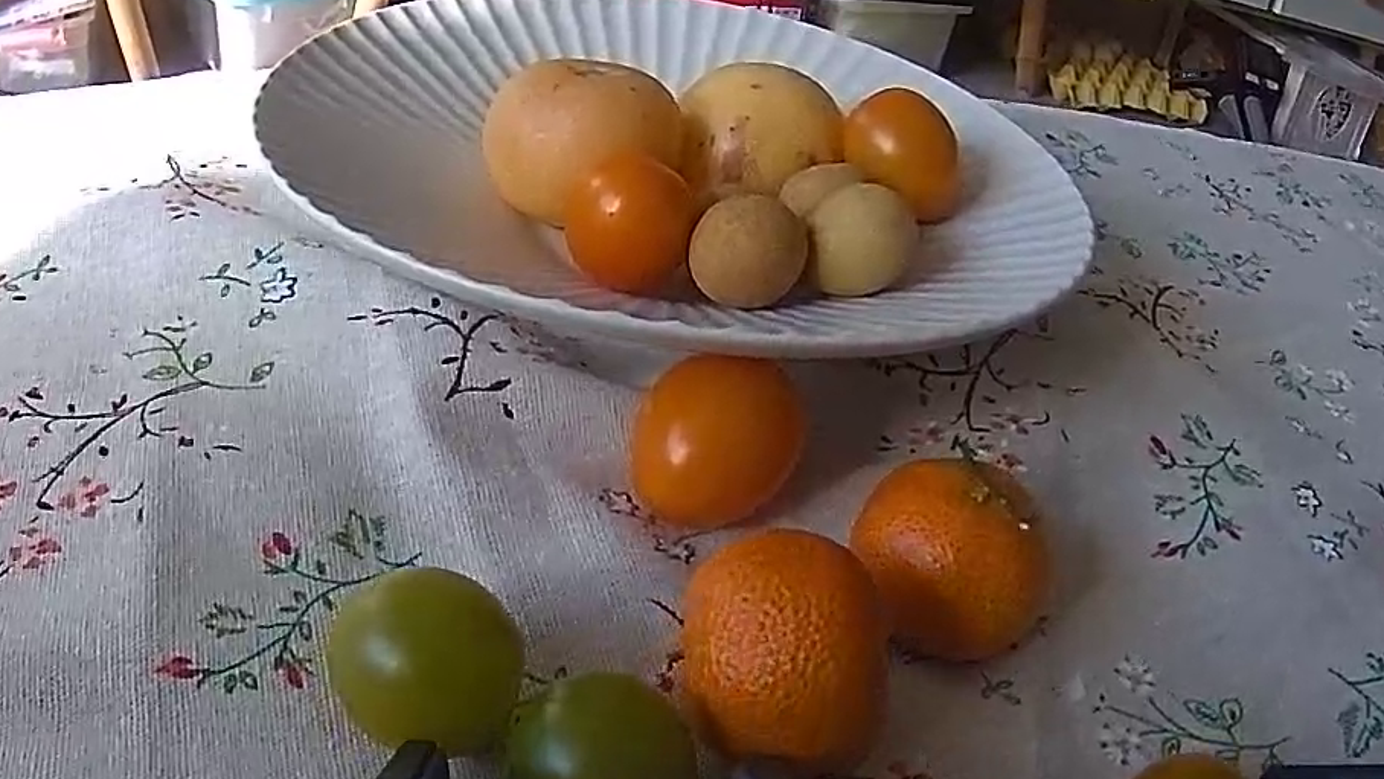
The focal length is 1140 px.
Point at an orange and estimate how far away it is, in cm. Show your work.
Position in the image: (779, 616)
Endpoints: (681, 642), (885, 656)
Size in the image = sqrt((885 - 681)**2 + (656 - 642)**2) = 204 px
Actual size ~ 3.0 cm
Distance = focal length * actual size / size in the image = 1140 * 3.0 / 204 = 16.8 cm
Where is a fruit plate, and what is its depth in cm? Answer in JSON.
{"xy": [374, 115], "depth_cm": 28.0}
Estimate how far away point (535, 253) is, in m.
0.266
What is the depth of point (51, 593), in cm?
18.1
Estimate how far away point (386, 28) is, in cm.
30.1
